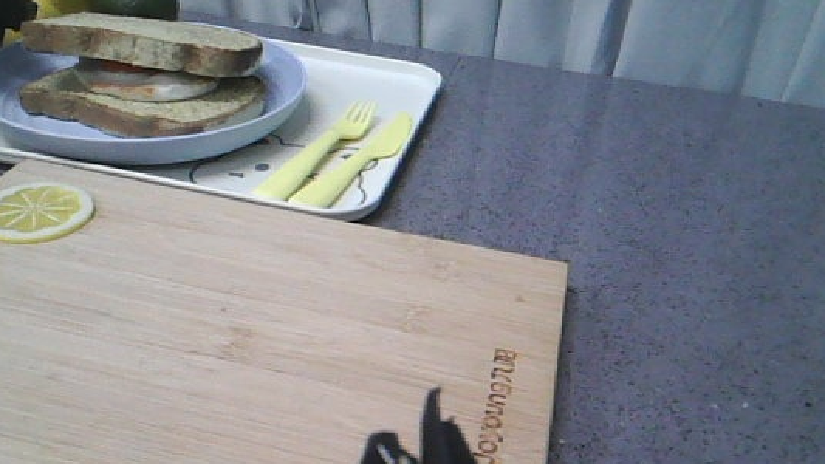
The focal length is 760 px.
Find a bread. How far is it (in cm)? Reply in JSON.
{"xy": [58, 96], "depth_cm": 51.4}
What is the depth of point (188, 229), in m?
0.414
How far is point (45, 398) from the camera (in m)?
0.309
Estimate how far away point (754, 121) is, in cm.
64.7
